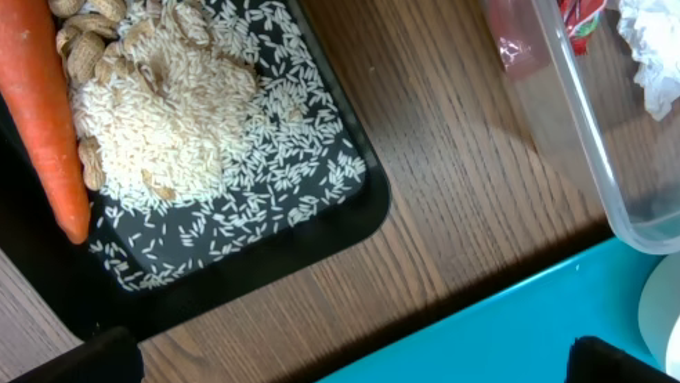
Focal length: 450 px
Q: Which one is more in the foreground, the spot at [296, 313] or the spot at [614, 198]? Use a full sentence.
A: Checking the spot at [296, 313] against the spot at [614, 198], the one with less depth is the spot at [614, 198].
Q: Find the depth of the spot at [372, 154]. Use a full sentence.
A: The range from the camera to the spot at [372, 154] is 0.246 m.
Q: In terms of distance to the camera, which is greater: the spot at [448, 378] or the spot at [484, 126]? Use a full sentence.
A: Seen from the camera, of the spot at [448, 378] and the spot at [484, 126] the further one is the spot at [448, 378].
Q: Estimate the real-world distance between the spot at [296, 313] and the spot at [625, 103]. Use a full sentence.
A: distance from the spot at [296, 313] to the spot at [625, 103] is roughly 0.229 m
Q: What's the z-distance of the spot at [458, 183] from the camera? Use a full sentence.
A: The camera sees the spot at [458, 183] at a depth of 0.259 m.
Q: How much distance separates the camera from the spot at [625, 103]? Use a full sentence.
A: Looking through the camera, the spot at [625, 103] is about 0.243 m away.
